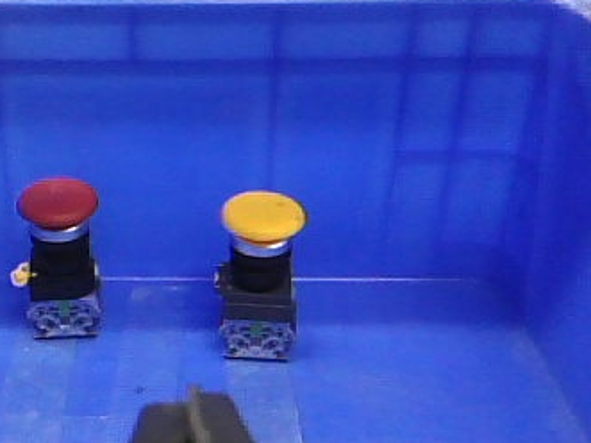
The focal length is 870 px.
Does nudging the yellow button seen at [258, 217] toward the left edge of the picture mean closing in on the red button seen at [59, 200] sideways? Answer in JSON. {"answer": "yes"}
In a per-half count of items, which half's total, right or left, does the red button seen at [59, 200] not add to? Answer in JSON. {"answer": "right"}
